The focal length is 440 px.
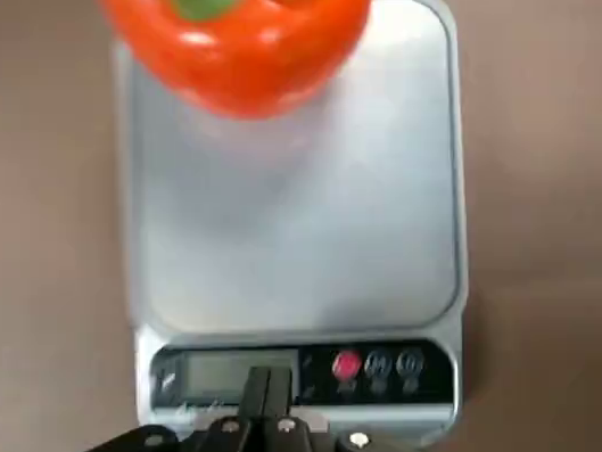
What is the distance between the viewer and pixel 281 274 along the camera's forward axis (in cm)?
19.1

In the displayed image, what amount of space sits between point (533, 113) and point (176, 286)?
193 millimetres

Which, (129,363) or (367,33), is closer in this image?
(367,33)

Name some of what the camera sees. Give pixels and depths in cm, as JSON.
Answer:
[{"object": "flat silver scale", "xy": [294, 214], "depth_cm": 19.2}, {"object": "red button", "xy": [346, 364], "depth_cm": 20.4}]

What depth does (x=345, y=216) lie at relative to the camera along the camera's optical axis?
0.631ft

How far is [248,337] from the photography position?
0.626 ft

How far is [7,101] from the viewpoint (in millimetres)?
226

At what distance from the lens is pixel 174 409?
0.204m

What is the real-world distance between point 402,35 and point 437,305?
11.8 cm

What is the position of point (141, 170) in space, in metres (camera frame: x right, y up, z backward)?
(-0.068, 0.024, -0.190)

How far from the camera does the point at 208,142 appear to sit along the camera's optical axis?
0.191 meters

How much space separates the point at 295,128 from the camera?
0.193 meters

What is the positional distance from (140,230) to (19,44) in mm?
126

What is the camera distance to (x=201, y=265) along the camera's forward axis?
7.48 inches

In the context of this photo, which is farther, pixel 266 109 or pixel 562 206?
pixel 562 206

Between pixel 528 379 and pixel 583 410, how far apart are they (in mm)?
32

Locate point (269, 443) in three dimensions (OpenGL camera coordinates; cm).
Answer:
(-0.8, -5.2, -10.2)

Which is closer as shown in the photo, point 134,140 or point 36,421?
point 134,140
